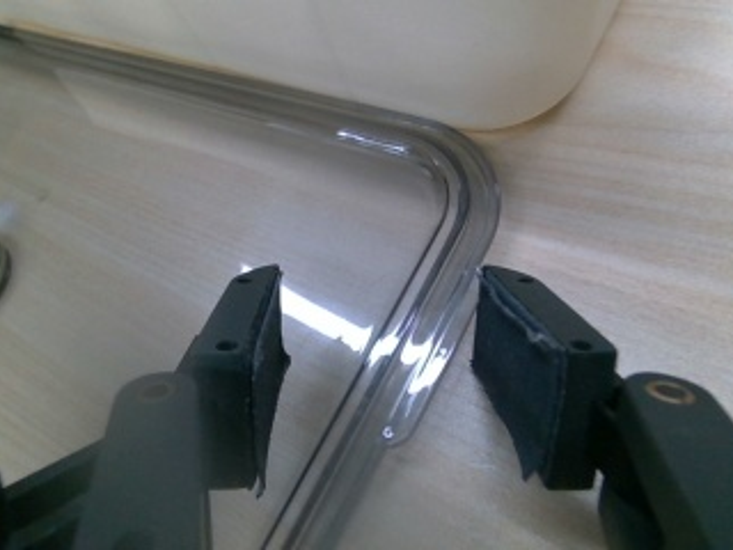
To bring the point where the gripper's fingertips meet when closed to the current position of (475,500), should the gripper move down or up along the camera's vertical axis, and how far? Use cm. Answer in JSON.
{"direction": "down", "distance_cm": 3.8}

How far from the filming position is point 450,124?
139 mm

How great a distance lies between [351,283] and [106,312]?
0.07 metres

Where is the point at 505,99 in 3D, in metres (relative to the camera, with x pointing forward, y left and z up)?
(0.124, -0.034, 0.043)

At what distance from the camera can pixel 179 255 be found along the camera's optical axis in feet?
0.47

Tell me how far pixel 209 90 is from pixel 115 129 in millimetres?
38

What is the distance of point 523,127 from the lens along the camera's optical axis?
13.7 cm

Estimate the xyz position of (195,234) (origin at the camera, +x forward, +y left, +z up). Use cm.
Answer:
(14.5, 5.1, 1.2)

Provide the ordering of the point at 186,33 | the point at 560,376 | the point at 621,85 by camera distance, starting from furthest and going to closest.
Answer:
the point at 186,33
the point at 621,85
the point at 560,376

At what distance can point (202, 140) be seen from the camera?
16.2 cm

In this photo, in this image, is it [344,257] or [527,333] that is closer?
[527,333]

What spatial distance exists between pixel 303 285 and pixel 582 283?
6.7 centimetres

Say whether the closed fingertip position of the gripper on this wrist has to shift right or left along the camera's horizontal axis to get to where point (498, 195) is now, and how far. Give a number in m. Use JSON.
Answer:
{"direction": "right", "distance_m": 0.032}

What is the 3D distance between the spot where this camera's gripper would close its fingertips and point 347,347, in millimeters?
14

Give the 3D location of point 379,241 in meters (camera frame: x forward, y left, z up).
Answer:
(0.130, -0.003, 0.009)

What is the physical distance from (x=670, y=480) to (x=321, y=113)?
131 millimetres

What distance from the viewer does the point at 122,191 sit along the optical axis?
160mm

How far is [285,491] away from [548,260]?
0.261 ft

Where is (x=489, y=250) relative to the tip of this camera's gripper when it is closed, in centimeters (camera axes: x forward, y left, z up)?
(1.0, -2.8, 1.2)

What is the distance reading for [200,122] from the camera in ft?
0.54

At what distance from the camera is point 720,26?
137mm

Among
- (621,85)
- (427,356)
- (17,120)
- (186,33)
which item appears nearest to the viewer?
(427,356)

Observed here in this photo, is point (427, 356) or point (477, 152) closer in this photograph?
point (427, 356)

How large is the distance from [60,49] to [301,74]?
0.445ft

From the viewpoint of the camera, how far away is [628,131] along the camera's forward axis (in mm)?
130

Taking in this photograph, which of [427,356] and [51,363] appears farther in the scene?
[51,363]

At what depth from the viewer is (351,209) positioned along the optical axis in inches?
5.37
